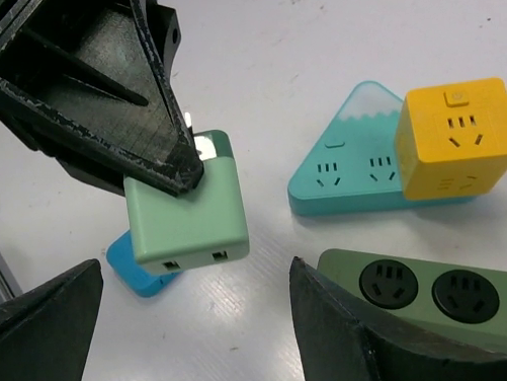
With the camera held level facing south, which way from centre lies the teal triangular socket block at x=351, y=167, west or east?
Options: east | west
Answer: west
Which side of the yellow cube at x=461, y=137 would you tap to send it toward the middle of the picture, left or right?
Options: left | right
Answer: right
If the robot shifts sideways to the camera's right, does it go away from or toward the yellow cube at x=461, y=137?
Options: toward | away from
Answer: toward
